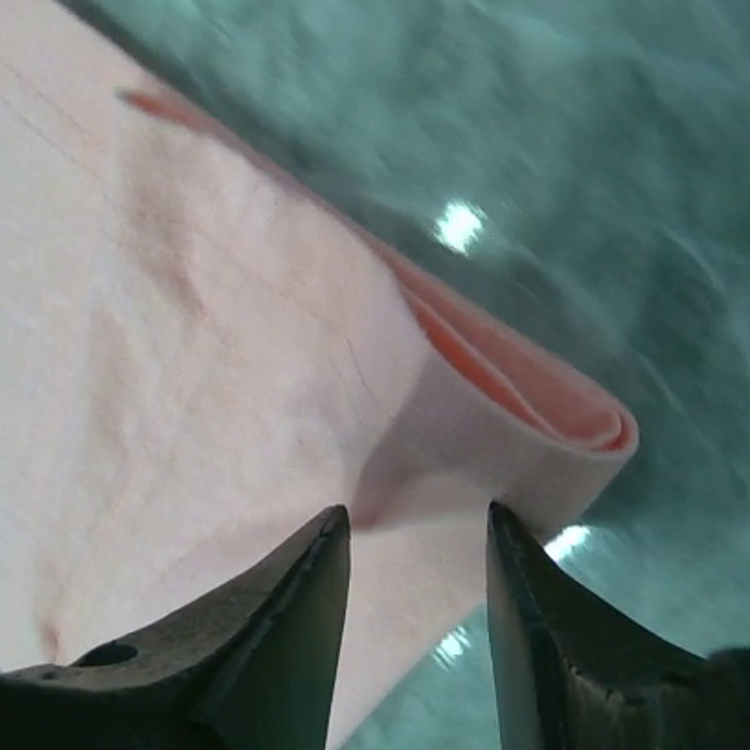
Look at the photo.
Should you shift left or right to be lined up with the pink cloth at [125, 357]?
left

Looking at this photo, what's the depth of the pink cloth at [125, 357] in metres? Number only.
0.163

